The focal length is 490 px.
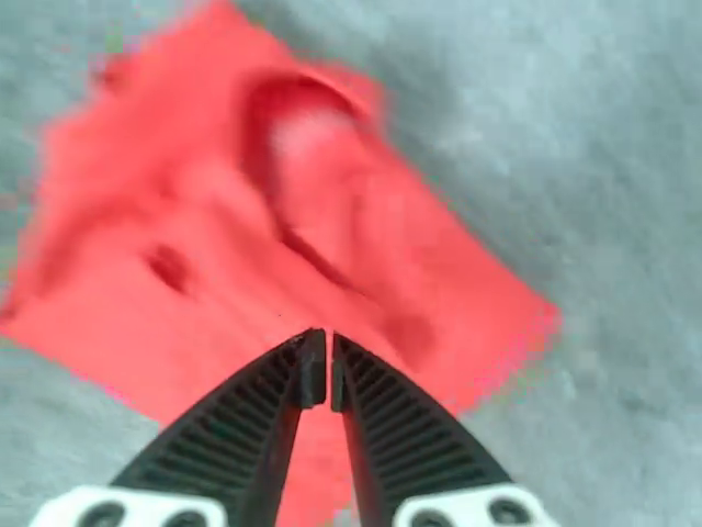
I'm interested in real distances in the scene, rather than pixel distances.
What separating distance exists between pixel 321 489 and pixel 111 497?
17.2 centimetres

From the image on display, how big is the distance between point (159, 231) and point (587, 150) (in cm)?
15.0

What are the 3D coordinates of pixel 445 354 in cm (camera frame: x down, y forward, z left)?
(3.6, 19.9, -3.4)

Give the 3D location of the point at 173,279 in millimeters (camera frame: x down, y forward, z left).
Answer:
(6, 180, 68)

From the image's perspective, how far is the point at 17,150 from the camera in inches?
6.55

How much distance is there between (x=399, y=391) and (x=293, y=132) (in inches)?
3.78

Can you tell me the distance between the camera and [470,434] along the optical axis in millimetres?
94

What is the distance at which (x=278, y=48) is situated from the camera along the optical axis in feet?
0.509

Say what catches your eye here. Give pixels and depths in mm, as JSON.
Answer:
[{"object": "folded red shirt", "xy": [208, 209], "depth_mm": 171}]

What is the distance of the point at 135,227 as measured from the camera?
17.3 centimetres

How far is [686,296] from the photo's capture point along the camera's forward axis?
7.53 inches

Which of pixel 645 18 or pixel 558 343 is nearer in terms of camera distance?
pixel 645 18

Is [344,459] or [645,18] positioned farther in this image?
[344,459]

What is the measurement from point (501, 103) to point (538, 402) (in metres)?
0.124

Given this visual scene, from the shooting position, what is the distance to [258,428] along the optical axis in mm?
95

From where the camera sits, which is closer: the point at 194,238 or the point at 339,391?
the point at 339,391

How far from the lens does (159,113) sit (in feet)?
0.520

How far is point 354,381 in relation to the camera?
0.379ft
